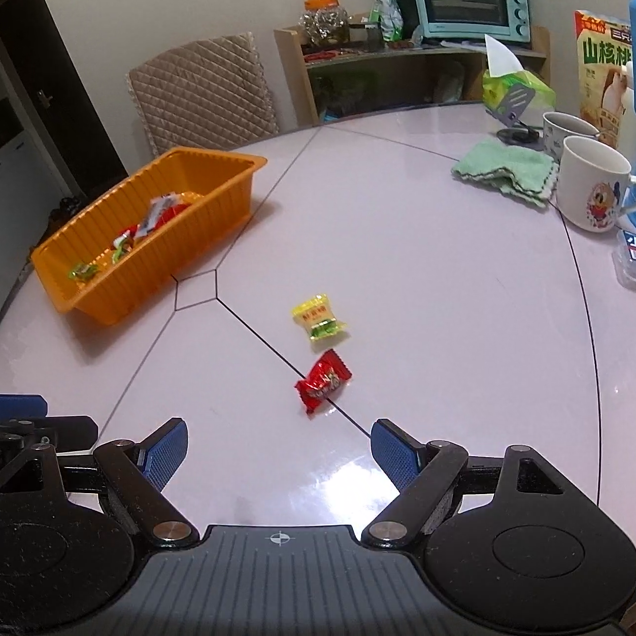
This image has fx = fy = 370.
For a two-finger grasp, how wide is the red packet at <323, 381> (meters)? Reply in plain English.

The width of the red packet at <323, 381> is 0.021 m.

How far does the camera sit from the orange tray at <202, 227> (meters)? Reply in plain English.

Seen from the camera, the orange tray at <202, 227> lies at a depth of 0.381 m.

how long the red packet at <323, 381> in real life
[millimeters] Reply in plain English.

Measured end to end, the red packet at <323, 381> is approximately 38 mm.

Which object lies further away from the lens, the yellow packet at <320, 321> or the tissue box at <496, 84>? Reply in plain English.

Of the yellow packet at <320, 321> and the tissue box at <496, 84>, the more distant from the viewpoint is the tissue box.

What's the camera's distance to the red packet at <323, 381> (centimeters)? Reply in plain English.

Measured from the camera, the red packet at <323, 381> is 24.2 cm away.

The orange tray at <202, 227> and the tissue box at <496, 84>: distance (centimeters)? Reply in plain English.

The straight-line distance between the orange tray at <202, 227> and the tissue box at <496, 84> is 56.6 cm.

